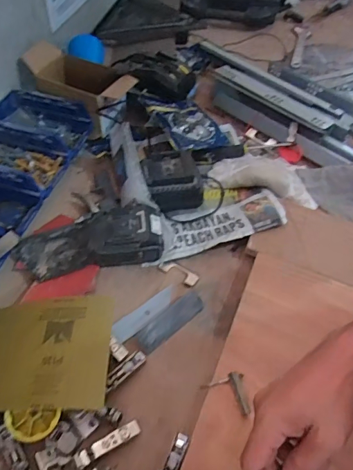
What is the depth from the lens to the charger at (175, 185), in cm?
72.1
